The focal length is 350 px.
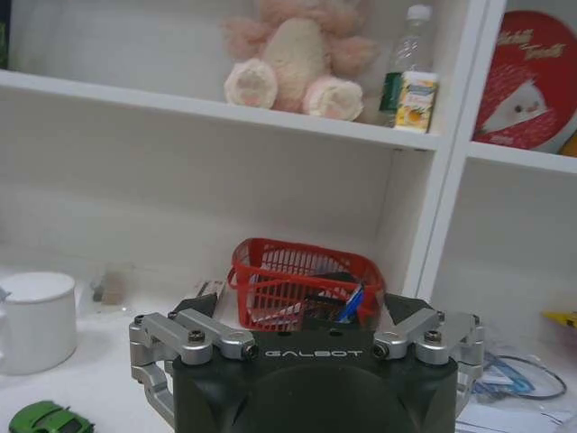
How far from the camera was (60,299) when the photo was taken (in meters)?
0.421

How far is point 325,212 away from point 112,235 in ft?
1.490

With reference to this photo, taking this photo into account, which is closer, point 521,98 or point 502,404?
point 502,404

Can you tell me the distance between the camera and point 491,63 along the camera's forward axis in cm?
55.2

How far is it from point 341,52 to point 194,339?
53.1cm

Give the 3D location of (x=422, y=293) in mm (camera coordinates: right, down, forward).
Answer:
(184, 100, 468)

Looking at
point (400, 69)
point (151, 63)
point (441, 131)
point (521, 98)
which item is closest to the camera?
point (441, 131)

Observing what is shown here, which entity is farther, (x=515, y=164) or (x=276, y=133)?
(x=276, y=133)

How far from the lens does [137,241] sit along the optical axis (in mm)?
749

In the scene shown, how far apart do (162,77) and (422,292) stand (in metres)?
0.597

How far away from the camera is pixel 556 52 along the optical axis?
542 millimetres

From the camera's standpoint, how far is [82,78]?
690 millimetres

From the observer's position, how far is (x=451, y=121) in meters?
0.423

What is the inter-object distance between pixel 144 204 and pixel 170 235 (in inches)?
3.33

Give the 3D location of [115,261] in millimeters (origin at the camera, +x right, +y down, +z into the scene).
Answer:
(-366, 92, 763)

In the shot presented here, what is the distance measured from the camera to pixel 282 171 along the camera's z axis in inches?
27.31

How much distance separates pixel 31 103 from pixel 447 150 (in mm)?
782

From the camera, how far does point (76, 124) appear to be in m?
0.711

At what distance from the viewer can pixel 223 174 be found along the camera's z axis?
2.313ft

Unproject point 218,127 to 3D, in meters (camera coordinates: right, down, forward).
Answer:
(-0.128, -0.178, 0.688)

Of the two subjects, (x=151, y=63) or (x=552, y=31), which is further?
(x=151, y=63)

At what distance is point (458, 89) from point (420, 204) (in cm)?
14.4

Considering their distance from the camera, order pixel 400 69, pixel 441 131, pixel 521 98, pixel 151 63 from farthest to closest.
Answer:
pixel 151 63 > pixel 521 98 > pixel 400 69 > pixel 441 131
